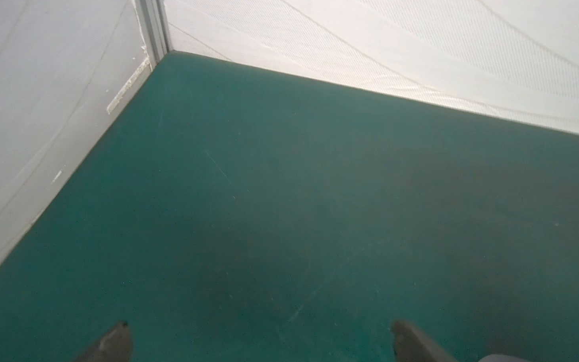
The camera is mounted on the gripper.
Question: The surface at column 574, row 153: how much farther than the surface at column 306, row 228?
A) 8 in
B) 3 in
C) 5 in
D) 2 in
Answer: C)

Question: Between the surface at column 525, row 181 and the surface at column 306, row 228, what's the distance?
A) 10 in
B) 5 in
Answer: A)

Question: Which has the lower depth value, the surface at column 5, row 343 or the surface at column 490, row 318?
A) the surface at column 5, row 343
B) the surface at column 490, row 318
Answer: A)

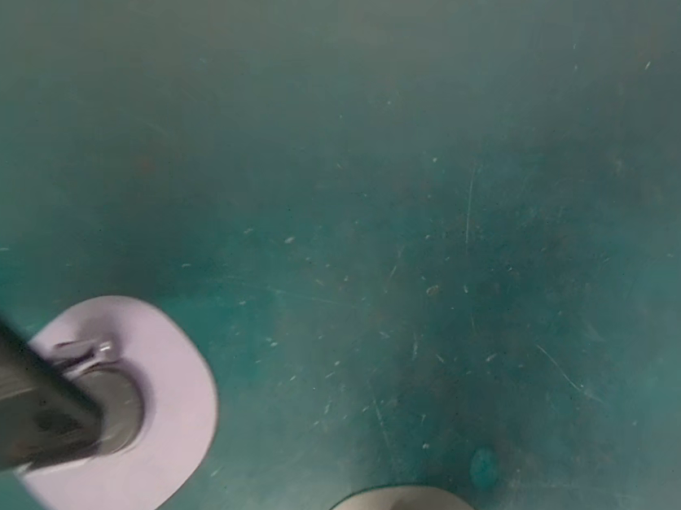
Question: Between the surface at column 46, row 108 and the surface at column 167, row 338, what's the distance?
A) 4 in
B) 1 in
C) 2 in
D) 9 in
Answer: A)

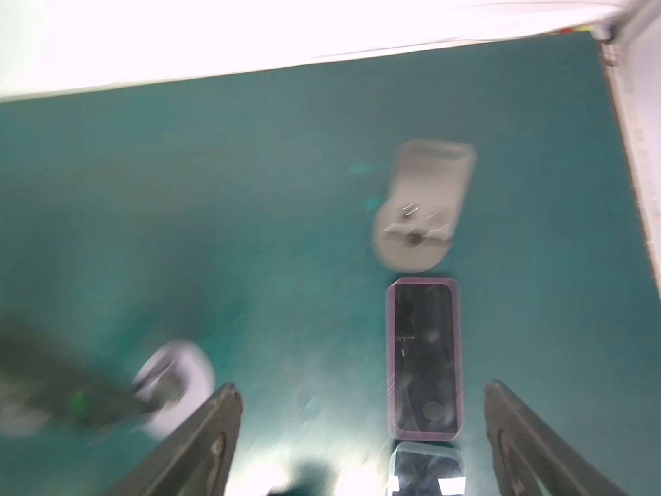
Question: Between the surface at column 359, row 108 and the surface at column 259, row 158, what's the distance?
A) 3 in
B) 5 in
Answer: B)

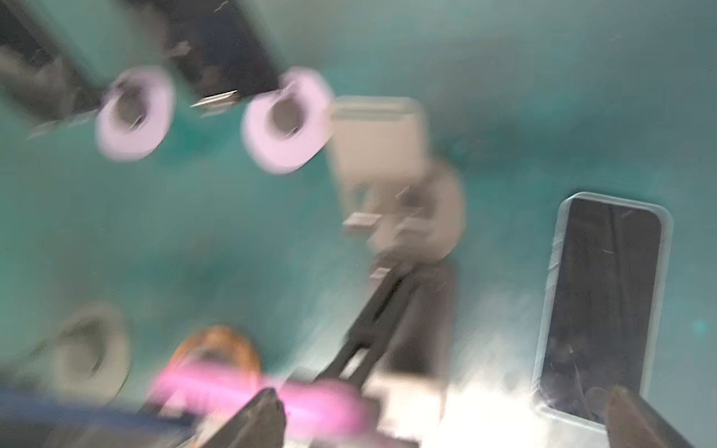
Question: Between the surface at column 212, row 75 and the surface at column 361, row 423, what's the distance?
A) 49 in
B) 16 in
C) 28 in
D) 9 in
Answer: D)

